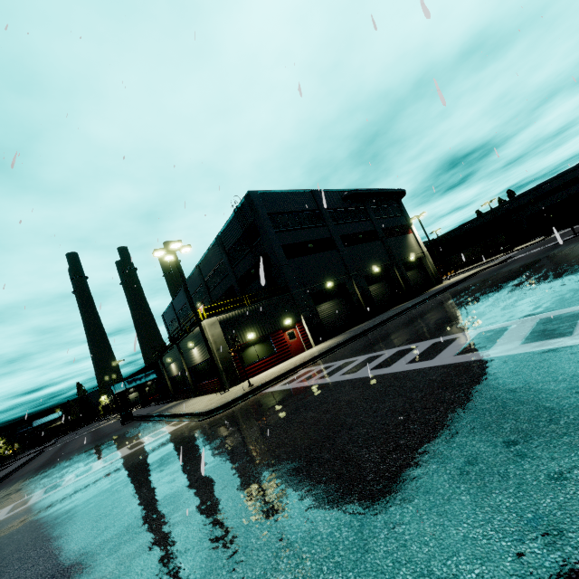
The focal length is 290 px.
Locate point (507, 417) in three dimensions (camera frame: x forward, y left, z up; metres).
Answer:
(3.69, -2.77, -1.63)

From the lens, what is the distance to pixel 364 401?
6.57 meters

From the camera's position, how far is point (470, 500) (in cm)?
266

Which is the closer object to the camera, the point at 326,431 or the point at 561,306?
the point at 326,431

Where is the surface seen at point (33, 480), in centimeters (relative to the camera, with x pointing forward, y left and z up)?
(1692, 1494, -1118)

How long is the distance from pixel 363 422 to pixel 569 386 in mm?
3051

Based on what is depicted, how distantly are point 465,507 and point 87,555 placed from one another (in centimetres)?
592

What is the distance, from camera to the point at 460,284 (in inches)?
1107

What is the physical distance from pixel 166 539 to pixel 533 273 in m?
18.7

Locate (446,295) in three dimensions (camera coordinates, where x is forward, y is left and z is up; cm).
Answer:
(2333, -1265, -47)

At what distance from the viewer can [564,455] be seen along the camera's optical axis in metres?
2.73

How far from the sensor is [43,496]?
11.2 meters

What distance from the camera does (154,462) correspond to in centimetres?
910

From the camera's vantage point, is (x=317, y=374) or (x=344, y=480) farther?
(x=317, y=374)

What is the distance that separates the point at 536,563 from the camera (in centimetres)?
194

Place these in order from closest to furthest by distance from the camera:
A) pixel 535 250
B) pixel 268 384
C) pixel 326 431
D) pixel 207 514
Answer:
1. pixel 207 514
2. pixel 326 431
3. pixel 268 384
4. pixel 535 250

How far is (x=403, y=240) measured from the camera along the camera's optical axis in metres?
38.1

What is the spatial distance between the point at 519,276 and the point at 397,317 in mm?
7892

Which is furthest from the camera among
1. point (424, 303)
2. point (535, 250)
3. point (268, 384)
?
point (535, 250)

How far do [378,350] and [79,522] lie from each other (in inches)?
409

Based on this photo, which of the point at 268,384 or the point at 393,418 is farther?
the point at 268,384

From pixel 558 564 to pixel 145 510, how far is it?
6402 mm

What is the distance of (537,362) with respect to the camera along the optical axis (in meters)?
4.86
